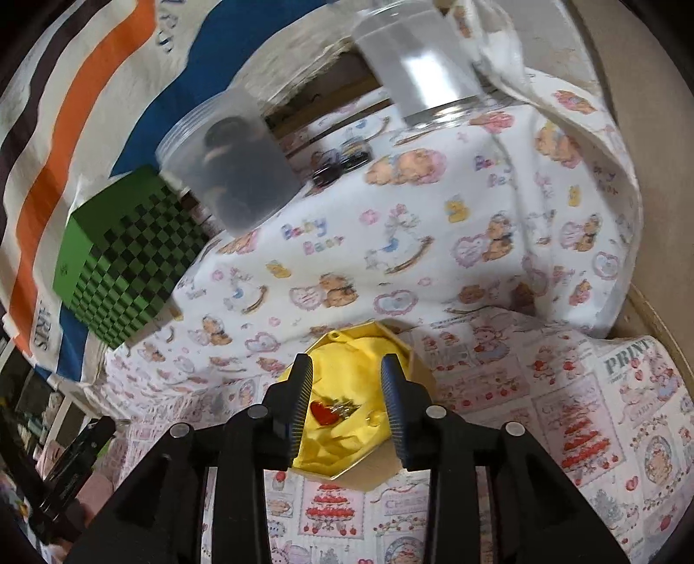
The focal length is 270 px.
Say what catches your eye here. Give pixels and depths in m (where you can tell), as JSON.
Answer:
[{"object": "yellow-lined jewelry box", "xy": [347, 369], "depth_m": 0.197}, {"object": "small chain", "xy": [335, 407]}, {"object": "green checkered box", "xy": [130, 256], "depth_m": 0.186}]

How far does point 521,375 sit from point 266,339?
220 mm

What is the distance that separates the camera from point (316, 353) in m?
0.214

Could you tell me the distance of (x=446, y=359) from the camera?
0.194 metres

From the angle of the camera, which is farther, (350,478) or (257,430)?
(350,478)

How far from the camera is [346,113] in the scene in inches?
8.47

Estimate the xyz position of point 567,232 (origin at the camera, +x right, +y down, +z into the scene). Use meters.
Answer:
(0.178, -0.049, 0.157)

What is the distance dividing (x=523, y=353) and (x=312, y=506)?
0.633 feet

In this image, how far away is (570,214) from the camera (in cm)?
14.7

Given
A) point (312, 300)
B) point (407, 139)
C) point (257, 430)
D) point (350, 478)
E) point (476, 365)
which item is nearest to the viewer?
point (257, 430)

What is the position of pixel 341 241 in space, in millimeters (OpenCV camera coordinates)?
(-4, -33, 172)

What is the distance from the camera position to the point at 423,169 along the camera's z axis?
0.140 metres

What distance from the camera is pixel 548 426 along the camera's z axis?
0.117m

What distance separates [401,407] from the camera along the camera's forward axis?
8.2 cm

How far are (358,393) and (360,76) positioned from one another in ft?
1.059

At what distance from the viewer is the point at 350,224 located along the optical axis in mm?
164

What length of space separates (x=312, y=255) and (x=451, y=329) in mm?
130

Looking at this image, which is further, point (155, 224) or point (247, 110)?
point (155, 224)
